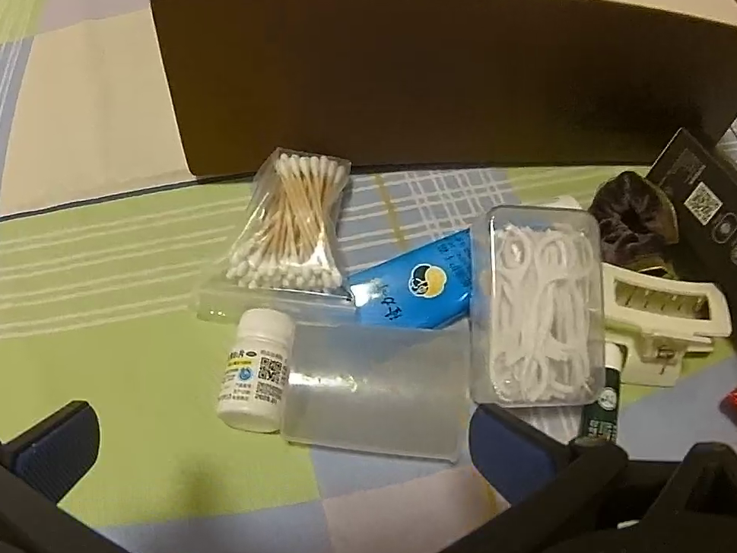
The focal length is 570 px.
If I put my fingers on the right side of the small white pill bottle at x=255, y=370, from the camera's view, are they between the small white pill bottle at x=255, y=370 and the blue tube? yes
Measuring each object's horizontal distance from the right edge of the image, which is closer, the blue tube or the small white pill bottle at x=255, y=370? the blue tube
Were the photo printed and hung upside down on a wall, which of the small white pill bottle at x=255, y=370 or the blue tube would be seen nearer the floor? the blue tube
